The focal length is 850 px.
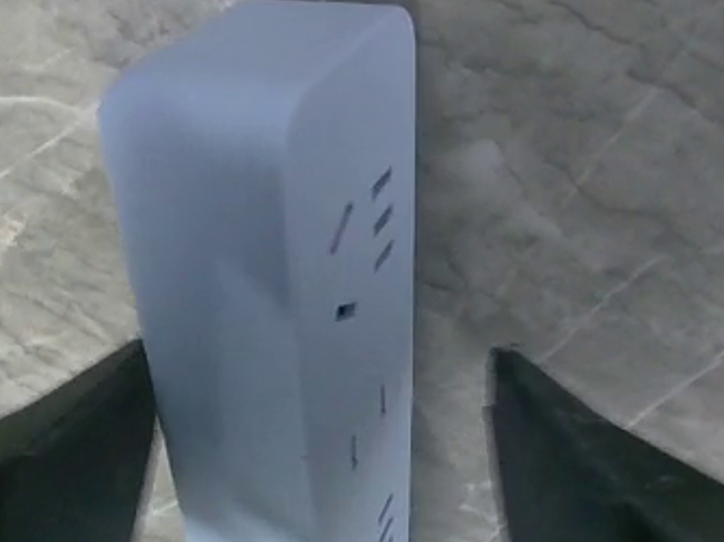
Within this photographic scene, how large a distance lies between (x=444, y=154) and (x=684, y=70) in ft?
0.126

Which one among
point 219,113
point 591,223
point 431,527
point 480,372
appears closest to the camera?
point 219,113

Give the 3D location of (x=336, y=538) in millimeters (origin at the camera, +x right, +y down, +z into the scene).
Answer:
(-4, 43, 137)

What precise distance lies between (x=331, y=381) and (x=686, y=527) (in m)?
0.057

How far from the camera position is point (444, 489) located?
0.182m

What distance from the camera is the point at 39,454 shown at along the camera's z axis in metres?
0.095

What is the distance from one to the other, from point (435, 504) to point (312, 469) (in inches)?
2.85

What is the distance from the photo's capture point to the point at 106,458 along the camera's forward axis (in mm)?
120

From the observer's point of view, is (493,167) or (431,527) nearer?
(493,167)

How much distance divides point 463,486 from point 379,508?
33mm

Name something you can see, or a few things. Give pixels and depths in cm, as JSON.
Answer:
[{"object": "strip", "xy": [286, 279], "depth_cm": 10.3}]

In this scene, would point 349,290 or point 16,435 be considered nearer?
point 16,435

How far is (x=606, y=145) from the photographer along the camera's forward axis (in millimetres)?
132

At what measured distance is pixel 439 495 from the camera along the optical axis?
0.184 meters

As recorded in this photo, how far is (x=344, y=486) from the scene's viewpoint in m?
0.134

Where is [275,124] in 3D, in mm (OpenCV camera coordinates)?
(-10, -16, 93)

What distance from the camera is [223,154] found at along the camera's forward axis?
3.78 inches

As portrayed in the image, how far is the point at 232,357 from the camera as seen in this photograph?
11.3 centimetres
